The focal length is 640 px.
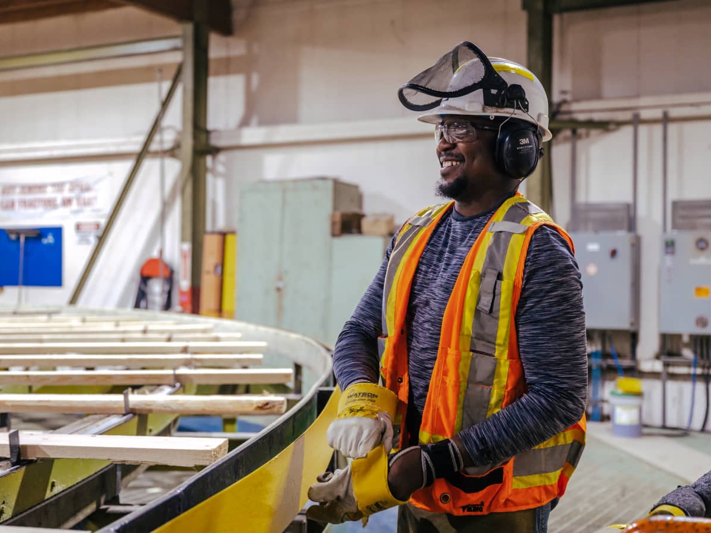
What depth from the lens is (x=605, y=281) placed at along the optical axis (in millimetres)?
5984

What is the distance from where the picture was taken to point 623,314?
19.7 feet

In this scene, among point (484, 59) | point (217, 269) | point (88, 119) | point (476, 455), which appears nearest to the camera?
point (476, 455)

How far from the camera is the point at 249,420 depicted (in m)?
5.90

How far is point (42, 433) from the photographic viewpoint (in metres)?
1.60

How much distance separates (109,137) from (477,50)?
817cm

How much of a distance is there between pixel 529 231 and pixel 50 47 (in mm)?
9700

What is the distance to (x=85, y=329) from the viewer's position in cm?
349

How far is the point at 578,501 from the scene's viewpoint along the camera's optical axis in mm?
3978

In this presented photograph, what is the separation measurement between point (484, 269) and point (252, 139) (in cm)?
690

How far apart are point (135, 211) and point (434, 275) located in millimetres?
7817

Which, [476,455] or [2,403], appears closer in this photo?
[476,455]

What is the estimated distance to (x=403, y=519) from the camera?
4.98 feet

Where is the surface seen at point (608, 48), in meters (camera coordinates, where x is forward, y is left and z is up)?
(6.47, -2.56, 2.20)

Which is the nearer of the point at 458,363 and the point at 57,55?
the point at 458,363

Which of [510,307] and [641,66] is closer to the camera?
[510,307]

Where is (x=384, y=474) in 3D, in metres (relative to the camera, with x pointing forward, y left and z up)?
(1.21, -0.05, -0.39)

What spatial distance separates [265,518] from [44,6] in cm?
969

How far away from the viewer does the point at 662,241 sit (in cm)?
587

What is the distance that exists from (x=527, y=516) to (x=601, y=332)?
18.0 ft

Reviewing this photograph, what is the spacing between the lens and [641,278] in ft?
20.7

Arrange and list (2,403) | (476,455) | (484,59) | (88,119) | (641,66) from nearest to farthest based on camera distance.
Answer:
(476,455), (484,59), (2,403), (641,66), (88,119)

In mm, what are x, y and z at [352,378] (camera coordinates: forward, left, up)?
(1375, 7, -241)
